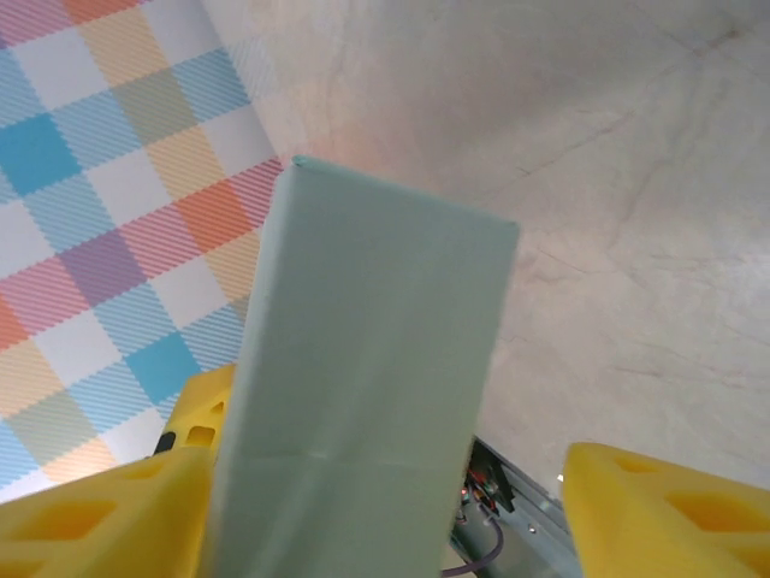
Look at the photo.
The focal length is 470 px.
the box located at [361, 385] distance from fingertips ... 2.3 centimeters
